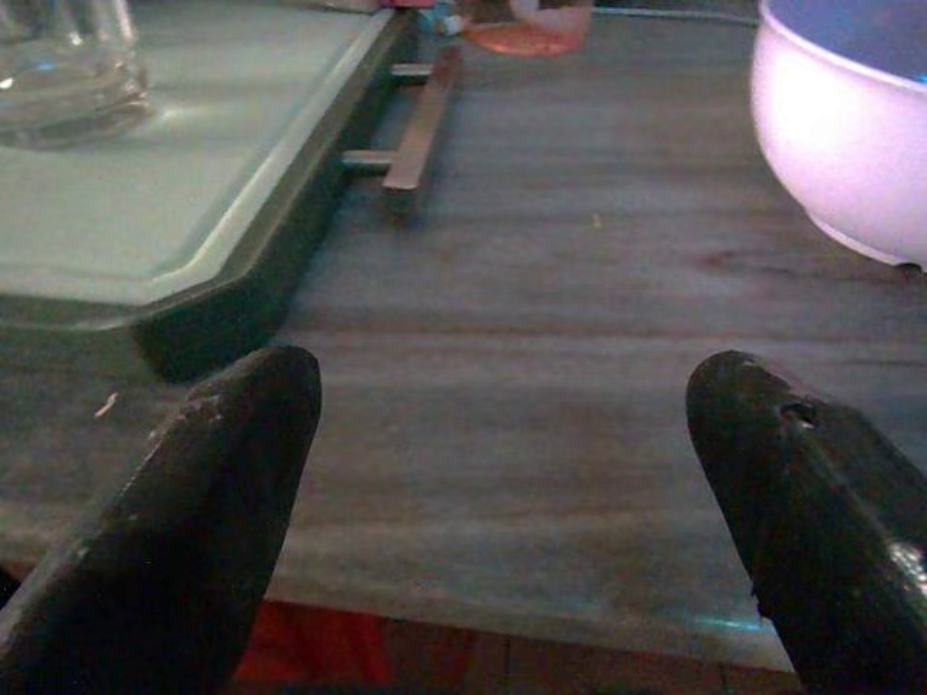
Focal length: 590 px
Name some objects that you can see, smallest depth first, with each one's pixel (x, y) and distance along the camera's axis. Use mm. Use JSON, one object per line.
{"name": "white bowl", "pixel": [839, 87], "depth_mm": 151}
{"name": "green serving tray", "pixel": [174, 246], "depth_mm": 157}
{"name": "clear drinking glass", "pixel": [71, 71], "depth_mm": 185}

